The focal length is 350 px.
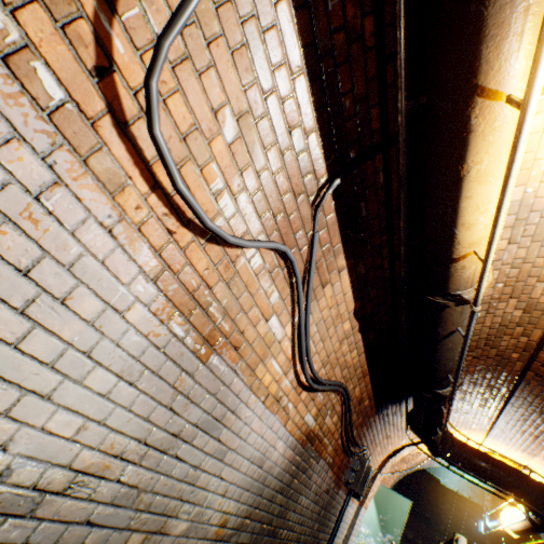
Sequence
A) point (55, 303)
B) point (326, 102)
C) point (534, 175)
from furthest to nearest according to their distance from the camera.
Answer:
point (534, 175) > point (326, 102) > point (55, 303)

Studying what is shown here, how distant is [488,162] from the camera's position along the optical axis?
5.51 ft

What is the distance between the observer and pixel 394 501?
870cm

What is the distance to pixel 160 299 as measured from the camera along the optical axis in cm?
154

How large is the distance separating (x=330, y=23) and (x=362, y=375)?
3.75 metres

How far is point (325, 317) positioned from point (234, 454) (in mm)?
1249

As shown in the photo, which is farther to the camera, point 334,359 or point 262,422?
point 334,359

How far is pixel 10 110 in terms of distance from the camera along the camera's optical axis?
93cm

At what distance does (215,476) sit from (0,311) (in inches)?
73.7

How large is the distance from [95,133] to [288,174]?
1.05m

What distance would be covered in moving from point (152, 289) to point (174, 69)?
2.85ft

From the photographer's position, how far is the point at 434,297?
2566 millimetres

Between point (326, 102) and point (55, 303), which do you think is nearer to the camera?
point (55, 303)

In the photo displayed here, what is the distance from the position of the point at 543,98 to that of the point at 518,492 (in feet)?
20.0

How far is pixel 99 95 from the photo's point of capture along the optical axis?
3.56 ft

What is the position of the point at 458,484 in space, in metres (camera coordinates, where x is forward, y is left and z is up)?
(25.86, -13.70, -15.55)

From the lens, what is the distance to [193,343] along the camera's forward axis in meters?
1.81

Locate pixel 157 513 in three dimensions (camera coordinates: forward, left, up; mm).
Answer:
(1975, 636, -1332)

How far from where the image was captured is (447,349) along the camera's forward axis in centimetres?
324

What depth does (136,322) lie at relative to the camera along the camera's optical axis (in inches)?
58.2

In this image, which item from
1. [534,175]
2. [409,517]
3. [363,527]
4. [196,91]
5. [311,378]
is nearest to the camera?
[196,91]

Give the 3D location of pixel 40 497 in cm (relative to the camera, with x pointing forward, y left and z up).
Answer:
(136, 88, -85)

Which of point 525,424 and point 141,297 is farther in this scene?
point 525,424
